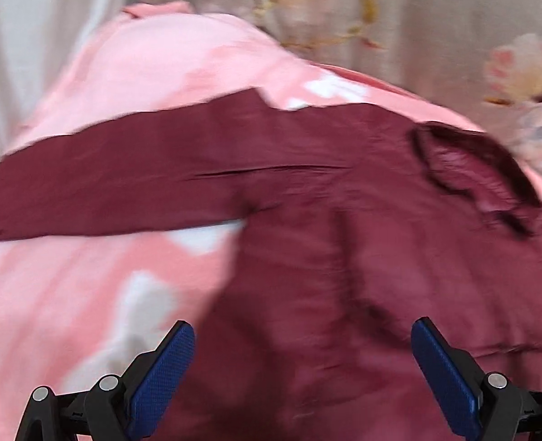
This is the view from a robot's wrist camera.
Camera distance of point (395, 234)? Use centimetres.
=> That's 22.9cm.
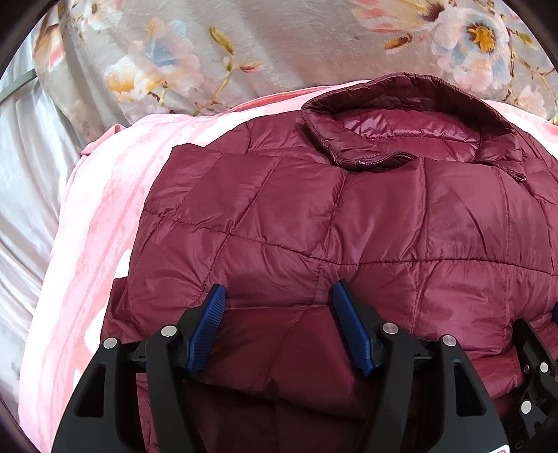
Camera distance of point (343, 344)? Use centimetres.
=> That's 7.9cm.
